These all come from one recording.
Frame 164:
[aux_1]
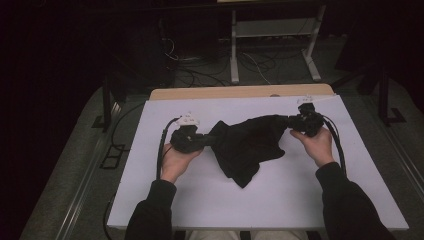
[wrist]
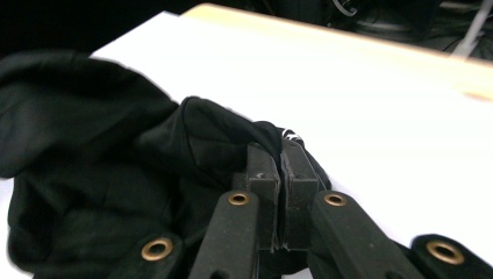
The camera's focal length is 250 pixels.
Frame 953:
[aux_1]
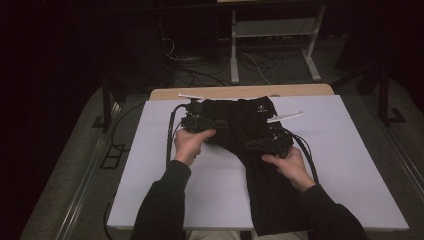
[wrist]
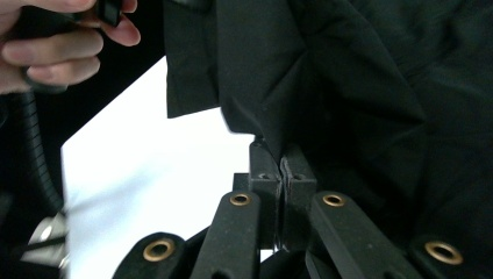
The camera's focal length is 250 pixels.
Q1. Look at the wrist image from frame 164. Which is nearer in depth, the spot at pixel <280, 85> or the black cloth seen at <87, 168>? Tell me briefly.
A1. The closer one is the black cloth seen at <87, 168>.

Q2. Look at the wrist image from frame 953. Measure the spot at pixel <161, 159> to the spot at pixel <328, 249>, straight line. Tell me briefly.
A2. Approximately 9.7 inches.

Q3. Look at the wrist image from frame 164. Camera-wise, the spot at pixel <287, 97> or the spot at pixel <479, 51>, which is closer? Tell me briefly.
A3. Closer: the spot at pixel <287, 97>

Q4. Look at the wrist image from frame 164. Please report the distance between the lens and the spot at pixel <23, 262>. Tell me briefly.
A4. Looks like 6.9 inches.

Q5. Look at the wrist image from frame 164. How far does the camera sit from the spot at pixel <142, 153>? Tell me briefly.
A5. The spot at pixel <142, 153> sits about 7.9 inches away.

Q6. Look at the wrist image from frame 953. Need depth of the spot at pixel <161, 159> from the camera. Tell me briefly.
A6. Looks like 11.0 inches.

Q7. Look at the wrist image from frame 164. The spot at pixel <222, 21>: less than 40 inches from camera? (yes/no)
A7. Yes.

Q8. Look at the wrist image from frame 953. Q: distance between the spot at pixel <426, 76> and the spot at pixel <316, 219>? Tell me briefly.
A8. Approximately 6.7 inches.

